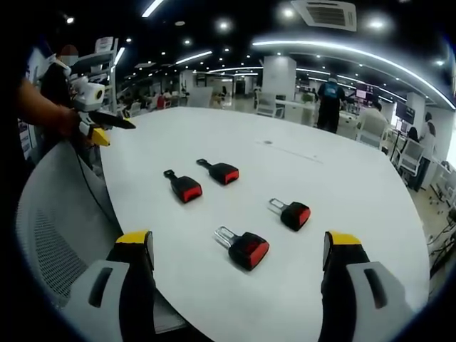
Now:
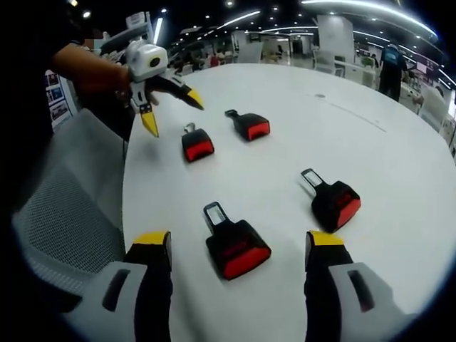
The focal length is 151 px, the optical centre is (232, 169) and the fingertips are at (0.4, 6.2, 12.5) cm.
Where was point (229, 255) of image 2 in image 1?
[248, 251]
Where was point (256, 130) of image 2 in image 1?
[230, 176]
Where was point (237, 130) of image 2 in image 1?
[212, 176]
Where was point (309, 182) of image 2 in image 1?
[275, 206]
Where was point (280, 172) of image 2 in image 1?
[253, 203]
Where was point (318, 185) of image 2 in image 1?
[281, 207]
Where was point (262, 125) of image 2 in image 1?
[234, 172]
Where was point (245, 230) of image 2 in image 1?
[252, 236]
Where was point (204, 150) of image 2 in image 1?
[195, 193]
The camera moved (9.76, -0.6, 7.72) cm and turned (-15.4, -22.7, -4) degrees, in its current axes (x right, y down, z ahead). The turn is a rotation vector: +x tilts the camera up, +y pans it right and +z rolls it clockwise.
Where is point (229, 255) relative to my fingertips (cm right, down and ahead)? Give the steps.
Same point in image 1: (248, 251)
Lens distortion: large, but it mostly cancels out here
With the camera's turn undone = (248, 251) rotated by (15.4, 22.7, 4) degrees = (305, 213)
Disparity in x = 305 - 229 = 76 px
Pixels from centre = 305 - 232 = 73 px
Depth = (focal length * move right - pixels from centre * move ahead) / disparity = (151 * 9.76 - 73 * 7.72) / 76 = (1473.76 - 563.56) / 76 = 910.2 / 76 = 12.0 cm
Right of the camera ~ -0.3 cm
Down from the camera ~ 7.7 cm
Offset = (right, down, depth) - fingertips = (-0.3, 7.7, 12.0) - (0.4, 6.2, 12.5) = (-0.7, 1.5, -0.5) cm
If I closed now, would that point be between the fingertips? maybe
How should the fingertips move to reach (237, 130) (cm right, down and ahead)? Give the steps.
Same point in image 1: (212, 176)
Lens distortion: small
With the camera's turn undone = (212, 176) rotated by (15.4, 22.7, 4) degrees = (275, 135)
Disparity in x = 275 - 237 = 38 px
Pixels from centre = 275 - 232 = 43 px
Depth = (focal length * move right - pixels from centre * move ahead) / disparity = (151 * 9.76 - 43 * 7.72) / 38 = (1473.76 - 331.96) / 38 = 1141.8 / 38 = 30.0 cm
Right of the camera ~ 1.0 cm
Down from the camera ~ -8.0 cm
Offset = (right, down, depth) - fingertips = (1.0, -8.0, 30.0) - (0.4, 6.2, 12.5) = (0.6, -14.2, 17.5) cm
If I closed now, would that point be between the fingertips? no
